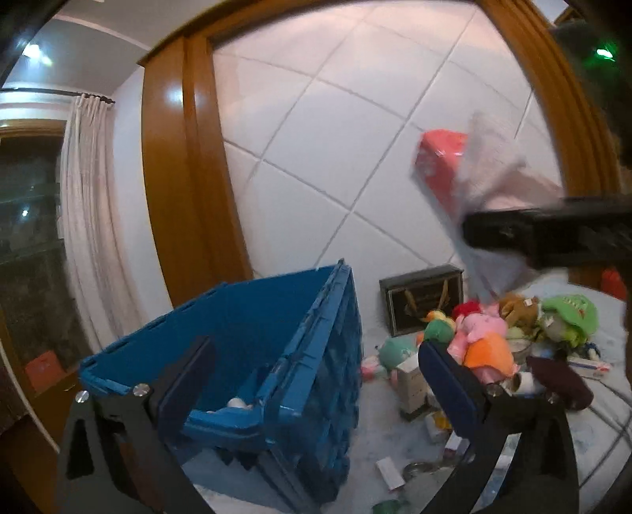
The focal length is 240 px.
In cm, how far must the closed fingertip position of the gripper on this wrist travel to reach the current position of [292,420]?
8.8

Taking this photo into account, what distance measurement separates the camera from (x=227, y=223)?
0.874 meters

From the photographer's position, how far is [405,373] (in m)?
0.386

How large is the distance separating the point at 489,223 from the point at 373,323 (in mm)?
866

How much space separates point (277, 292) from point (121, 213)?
1283mm

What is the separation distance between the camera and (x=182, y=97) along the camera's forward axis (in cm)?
75.2

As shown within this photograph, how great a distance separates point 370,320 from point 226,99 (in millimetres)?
1173

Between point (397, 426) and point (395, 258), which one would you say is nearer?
point (397, 426)

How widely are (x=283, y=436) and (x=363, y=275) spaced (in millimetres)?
798

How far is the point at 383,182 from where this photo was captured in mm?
830

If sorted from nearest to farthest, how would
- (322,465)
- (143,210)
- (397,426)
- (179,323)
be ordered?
(322,465) → (397,426) → (179,323) → (143,210)

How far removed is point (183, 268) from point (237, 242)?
0.275m

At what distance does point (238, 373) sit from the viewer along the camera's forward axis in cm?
66.9

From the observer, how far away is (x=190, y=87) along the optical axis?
75.1 centimetres

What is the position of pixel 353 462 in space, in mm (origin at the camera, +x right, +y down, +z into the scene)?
(70, 359, 338)

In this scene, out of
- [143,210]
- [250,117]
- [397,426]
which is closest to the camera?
[397,426]

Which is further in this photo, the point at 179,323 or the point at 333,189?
the point at 333,189

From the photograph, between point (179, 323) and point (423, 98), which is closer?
point (179, 323)

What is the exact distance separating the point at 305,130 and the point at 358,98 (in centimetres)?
24.9

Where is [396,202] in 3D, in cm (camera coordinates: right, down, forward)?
(29.6, -24.0, 83.6)

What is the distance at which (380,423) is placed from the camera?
42.5cm

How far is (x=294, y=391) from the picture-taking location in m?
0.185

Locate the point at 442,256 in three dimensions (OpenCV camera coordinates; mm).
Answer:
(482, -45, 838)

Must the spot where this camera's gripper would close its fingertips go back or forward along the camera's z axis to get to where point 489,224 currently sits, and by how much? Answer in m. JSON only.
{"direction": "back", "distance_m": 0.040}

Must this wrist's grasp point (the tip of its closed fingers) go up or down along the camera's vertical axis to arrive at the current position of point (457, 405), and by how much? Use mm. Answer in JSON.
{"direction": "down", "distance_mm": 19}

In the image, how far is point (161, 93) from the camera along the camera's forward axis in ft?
2.493

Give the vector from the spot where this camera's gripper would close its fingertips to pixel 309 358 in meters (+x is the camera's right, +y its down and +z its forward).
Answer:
(-0.007, 0.057, 0.104)
